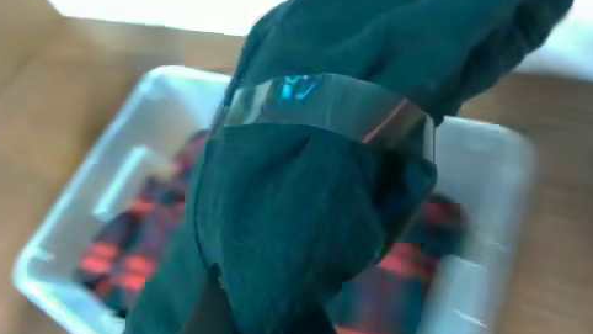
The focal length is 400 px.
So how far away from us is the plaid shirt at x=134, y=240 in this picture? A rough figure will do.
38cm

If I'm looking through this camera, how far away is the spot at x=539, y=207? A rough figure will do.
40cm

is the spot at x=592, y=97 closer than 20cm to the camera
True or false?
False

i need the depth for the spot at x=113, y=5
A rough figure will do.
74cm

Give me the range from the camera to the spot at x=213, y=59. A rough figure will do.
64cm

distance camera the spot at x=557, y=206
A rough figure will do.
39cm

